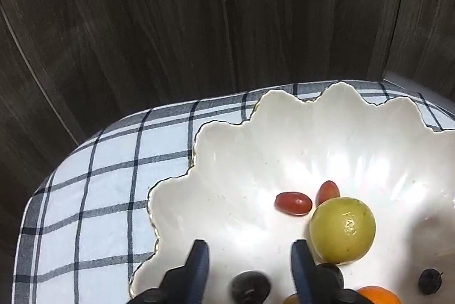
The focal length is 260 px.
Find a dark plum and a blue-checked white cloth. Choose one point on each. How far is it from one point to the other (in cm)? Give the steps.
Dark plum: pixel (251, 290), depth ≈ 16.2 cm
Blue-checked white cloth: pixel (90, 213), depth ≈ 22.8 cm
Gap in the image plane ≈ 16.5 cm
Depth gap = 22.8 − 16.2 = 6.6 cm
Total distance = √(gap in the image plane² + depth gap²) = √(16.5² + 6.6²) = 17.8 cm
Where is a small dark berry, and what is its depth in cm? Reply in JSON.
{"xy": [429, 280], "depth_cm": 15.7}
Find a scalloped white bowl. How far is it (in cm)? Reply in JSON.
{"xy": [235, 163], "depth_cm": 20.3}
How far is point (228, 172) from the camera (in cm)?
20.1
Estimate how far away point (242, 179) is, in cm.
20.7
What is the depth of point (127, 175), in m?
0.253
